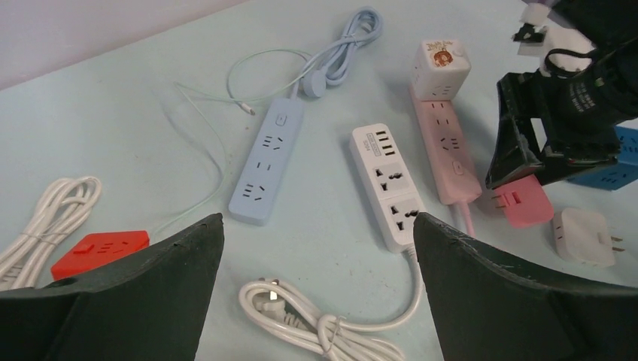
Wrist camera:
Jaw opening for the small white cube adapter at pixel (442, 67)? [m]
0.074
